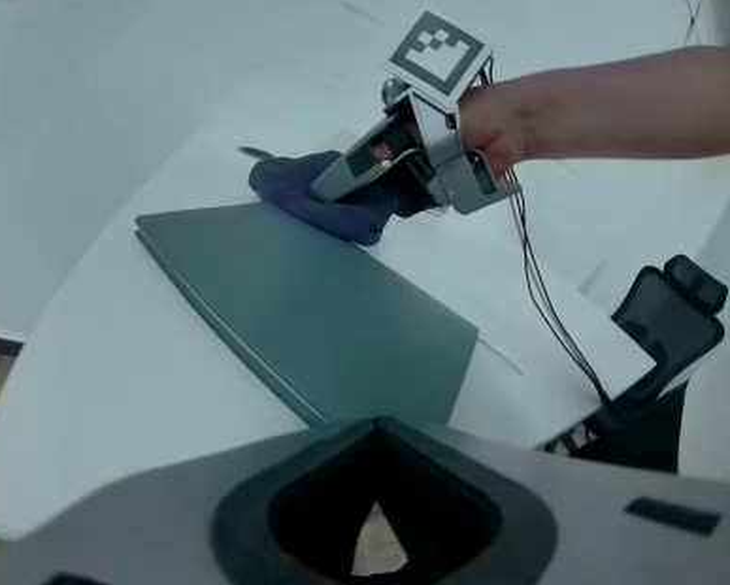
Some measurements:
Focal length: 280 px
**Question:** The notebook at (x=302, y=302) — depth?
**Answer:** 16.2 centimeters.

**Question:** At what distance from the camera does the surface at (x=438, y=380) appear?
**Answer:** 15.3 centimeters.

**Question:** how much farther is the cloth at (x=315, y=189) compared to the surface at (x=146, y=389)
**Answer:** 14.2 centimeters.

**Question:** Depth estimate for the surface at (x=572, y=259), please.
**Answer:** 115.3 centimeters.

**Question:** Looking at this photo, what's the depth of the surface at (x=183, y=306)?
**Answer:** 13.5 centimeters.

